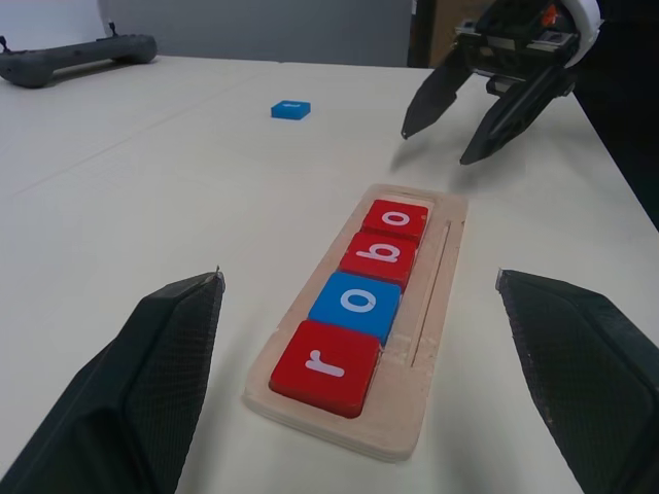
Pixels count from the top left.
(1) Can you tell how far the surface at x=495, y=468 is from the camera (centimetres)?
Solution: 12.8 cm
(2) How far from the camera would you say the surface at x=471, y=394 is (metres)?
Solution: 0.151 m
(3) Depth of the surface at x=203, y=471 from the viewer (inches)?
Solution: 5.1 in
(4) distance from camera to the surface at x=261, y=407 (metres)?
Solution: 0.142 m
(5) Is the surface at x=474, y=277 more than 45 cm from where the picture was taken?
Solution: no
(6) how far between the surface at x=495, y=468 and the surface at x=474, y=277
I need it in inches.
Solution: 4.0 in
